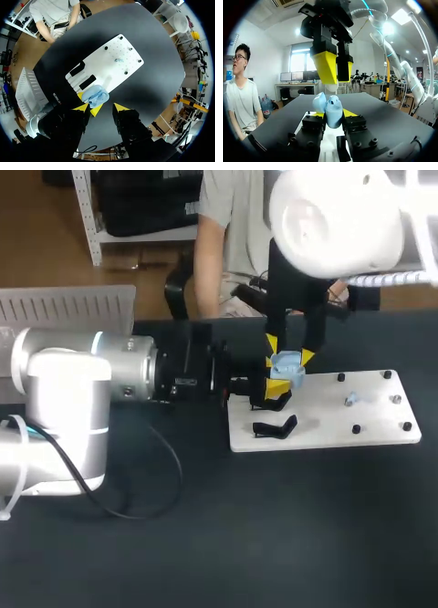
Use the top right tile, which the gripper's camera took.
Q1. With the gripper opened to 40mm, will the pale-blue earbud case at pixel (333, 106) fit between the fingers? Write 1 for yes and 0 for no.
A1. 1

Q2. From this vantage point, how far off is the pale-blue earbud case at pixel (333, 106)? Measure in mm. Roughly is fine. Use a full sentence.
A2. The range from the camera to the pale-blue earbud case at pixel (333, 106) is 94mm.

